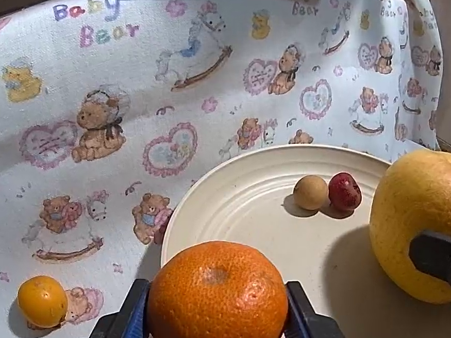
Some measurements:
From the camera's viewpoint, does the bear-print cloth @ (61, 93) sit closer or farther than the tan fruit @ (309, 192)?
closer

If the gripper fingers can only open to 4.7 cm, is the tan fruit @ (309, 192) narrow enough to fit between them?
Yes.

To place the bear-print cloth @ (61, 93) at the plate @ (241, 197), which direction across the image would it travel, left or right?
right

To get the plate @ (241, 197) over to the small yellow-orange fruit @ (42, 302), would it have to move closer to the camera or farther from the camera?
closer

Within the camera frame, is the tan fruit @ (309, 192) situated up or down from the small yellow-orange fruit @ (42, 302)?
up

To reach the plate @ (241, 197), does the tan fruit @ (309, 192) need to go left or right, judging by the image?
left

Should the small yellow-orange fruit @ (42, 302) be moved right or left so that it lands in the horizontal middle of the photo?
right

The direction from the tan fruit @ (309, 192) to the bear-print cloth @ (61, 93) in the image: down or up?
up

